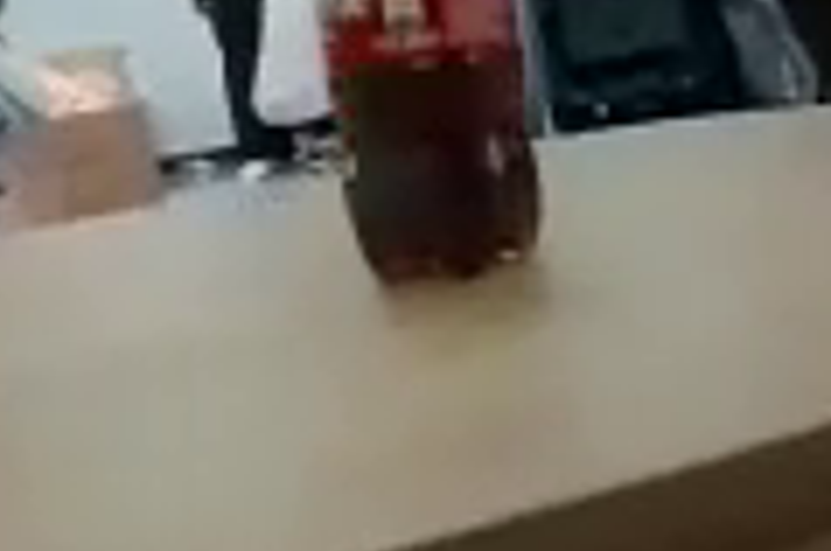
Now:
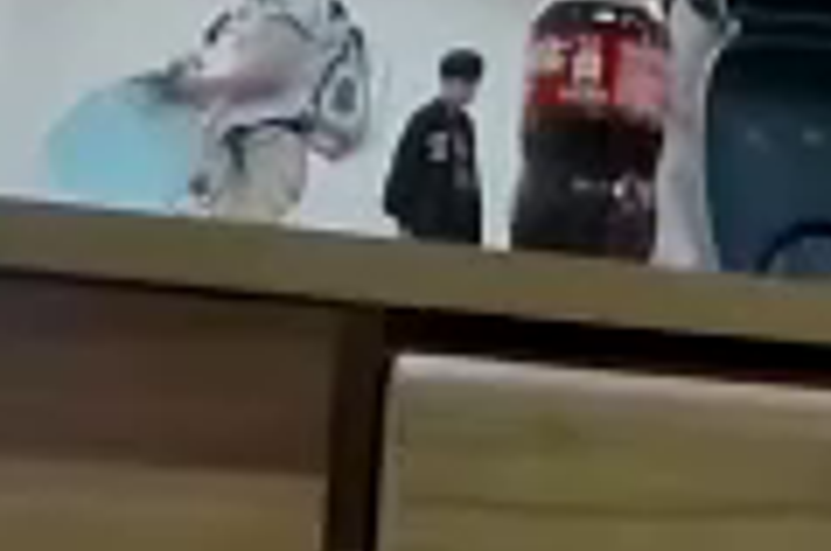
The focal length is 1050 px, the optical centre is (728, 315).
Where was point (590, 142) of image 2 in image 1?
[421, 96]
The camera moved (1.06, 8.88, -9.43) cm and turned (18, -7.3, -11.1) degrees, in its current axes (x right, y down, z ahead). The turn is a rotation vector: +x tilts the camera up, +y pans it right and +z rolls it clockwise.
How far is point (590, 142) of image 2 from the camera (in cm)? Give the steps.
In image 1: (421, 96)
Lens distortion: small
Corrected for the turn = (421, 96) rotated by (-18, 7.3, 11.1) degrees = (581, 389)
Shift in y = 389 - 142 = 247 px
Pixels from centre = 389 - 315 = 74 px
Depth = (focal length * move down - pixels from centre * move ahead) / shift = (1050 * 8.88 - 74 * (-9.43)) / 247 = (9324 - (-697.82)) / 247 = 10021.82 / 247 = 40.6 cm
